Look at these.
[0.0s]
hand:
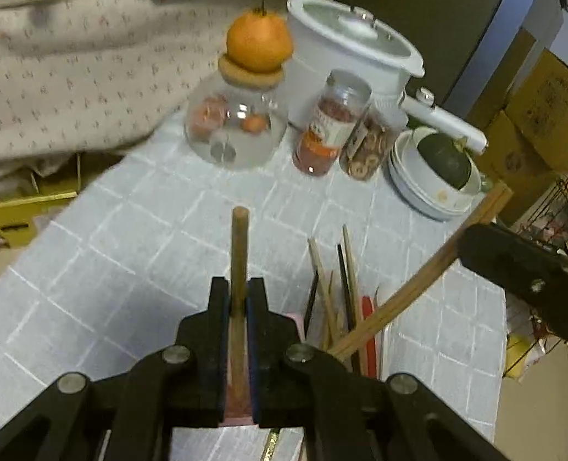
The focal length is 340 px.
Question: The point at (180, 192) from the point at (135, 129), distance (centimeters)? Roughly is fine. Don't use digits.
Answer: twenty-five centimetres

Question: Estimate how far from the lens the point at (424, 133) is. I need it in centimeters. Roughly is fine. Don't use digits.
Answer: fifty centimetres

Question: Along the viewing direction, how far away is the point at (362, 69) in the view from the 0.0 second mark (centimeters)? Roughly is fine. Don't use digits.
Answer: forty-one centimetres

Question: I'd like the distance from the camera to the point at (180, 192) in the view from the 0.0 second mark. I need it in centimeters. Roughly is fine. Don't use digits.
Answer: thirty-eight centimetres

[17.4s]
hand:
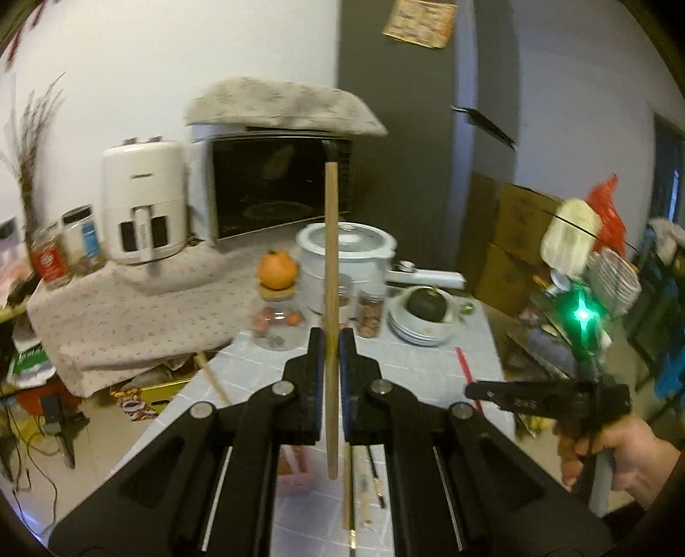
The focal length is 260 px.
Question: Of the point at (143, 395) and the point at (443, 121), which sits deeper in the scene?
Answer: the point at (443, 121)

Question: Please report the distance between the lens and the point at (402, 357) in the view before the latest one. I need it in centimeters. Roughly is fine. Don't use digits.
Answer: thirty-six centimetres

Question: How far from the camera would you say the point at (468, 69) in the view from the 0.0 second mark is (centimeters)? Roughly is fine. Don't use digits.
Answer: sixty-four centimetres

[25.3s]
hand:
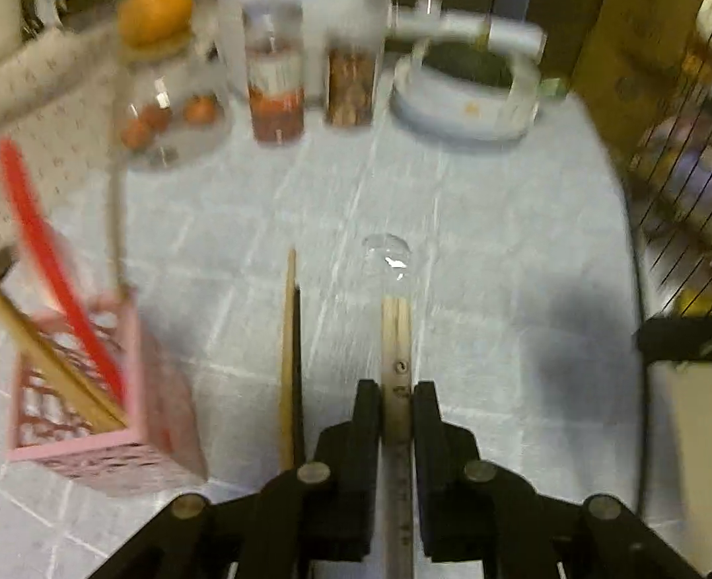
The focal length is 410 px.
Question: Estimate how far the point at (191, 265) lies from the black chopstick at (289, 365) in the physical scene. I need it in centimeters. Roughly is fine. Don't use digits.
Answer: twelve centimetres

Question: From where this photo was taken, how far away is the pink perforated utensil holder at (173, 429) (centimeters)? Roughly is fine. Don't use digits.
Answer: eighteen centimetres

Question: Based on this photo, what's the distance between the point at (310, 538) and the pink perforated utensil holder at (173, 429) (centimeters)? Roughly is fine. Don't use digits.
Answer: fifteen centimetres

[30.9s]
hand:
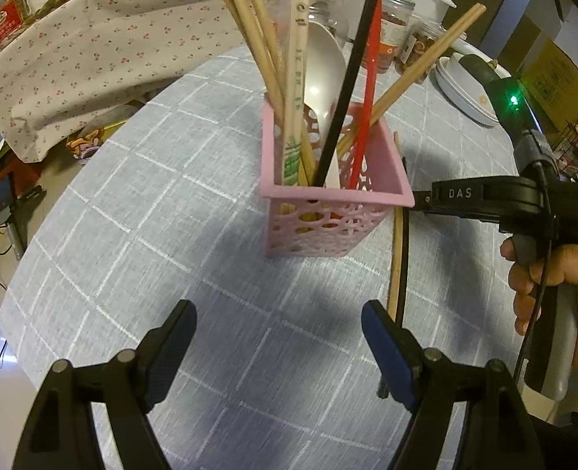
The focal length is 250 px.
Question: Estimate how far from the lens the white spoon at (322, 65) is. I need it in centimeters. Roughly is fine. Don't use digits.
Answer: twelve centimetres

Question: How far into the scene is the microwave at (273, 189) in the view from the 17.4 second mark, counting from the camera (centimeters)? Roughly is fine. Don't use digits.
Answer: sixty-three centimetres

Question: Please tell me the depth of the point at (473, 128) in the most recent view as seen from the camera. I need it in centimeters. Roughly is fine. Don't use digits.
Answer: thirty-three centimetres

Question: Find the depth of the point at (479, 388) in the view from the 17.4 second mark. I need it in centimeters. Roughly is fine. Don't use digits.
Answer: twenty-one centimetres

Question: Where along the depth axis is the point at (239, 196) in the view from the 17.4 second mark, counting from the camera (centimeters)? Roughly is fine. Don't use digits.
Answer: fifty-eight centimetres

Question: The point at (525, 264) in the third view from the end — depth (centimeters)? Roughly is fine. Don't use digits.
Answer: ninety-four centimetres

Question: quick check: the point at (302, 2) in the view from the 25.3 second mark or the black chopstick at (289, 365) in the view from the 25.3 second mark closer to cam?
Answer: the black chopstick at (289, 365) in the view from the 25.3 second mark

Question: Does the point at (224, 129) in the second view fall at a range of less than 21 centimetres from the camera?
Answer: no

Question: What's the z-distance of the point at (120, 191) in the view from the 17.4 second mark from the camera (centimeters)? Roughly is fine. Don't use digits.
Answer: forty-three centimetres

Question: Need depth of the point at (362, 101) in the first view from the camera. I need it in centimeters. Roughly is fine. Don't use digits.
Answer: thirty-nine centimetres

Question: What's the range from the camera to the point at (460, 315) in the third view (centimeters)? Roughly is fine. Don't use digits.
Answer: twenty-nine centimetres

